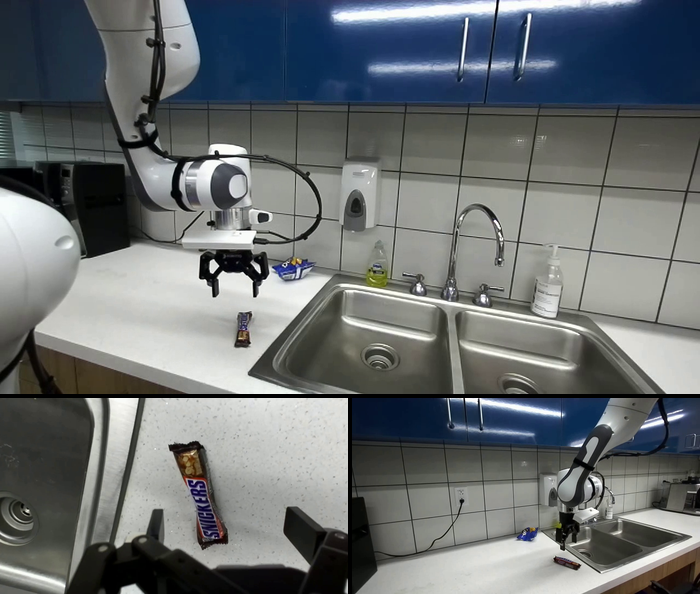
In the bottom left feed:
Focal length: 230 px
Would you say the whole packet at (202, 499) lies more than 0.6 m from where the camera is? True or false? -> false
Depth of the spot at pixel (183, 443) from the viewer? -> 0.256 m
What's the depth to the spot at pixel (88, 499)? -> 0.287 m
